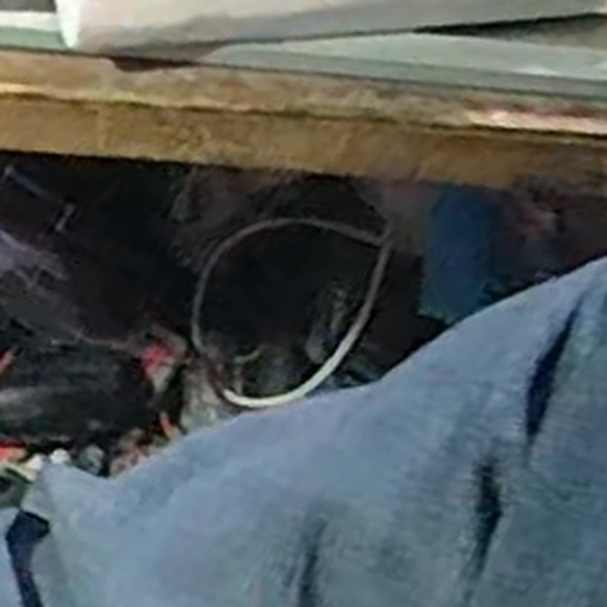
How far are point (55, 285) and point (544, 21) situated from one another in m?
0.391

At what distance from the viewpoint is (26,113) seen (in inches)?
19.83

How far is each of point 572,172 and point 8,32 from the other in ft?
0.680

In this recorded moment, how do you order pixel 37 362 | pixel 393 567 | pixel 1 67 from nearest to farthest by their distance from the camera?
pixel 393 567, pixel 1 67, pixel 37 362

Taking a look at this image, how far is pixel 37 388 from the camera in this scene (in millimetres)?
820

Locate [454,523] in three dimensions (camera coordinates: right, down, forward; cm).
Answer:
(2.9, 4.2, 28.9)

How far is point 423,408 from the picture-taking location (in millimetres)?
305

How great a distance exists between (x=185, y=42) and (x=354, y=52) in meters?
0.061

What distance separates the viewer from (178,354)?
33.51 inches

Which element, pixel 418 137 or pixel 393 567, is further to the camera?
pixel 418 137

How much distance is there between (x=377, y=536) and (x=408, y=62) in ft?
0.857

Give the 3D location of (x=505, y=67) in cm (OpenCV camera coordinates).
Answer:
(7.2, -8.4, 52.0)

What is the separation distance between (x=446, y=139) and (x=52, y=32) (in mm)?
144

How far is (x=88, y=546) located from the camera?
30.9 centimetres

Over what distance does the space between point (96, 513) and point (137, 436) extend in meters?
0.527

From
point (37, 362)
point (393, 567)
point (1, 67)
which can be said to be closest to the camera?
point (393, 567)

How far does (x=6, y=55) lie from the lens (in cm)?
49.9

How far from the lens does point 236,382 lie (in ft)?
2.757

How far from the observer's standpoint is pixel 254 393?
32.96 inches

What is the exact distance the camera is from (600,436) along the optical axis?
0.263 metres

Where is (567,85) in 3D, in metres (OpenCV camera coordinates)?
(0.094, -0.078, 0.522)

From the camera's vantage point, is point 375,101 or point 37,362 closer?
point 375,101

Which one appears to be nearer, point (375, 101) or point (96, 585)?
point (96, 585)
